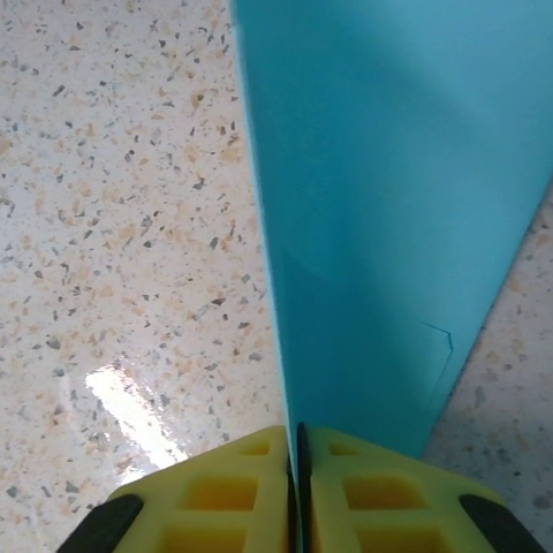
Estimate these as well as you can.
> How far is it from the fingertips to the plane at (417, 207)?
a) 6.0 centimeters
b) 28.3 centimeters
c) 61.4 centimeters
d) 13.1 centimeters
a
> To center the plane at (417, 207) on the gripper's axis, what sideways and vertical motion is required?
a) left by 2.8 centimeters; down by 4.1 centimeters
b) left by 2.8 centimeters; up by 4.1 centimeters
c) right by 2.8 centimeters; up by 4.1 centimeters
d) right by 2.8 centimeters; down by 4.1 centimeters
c
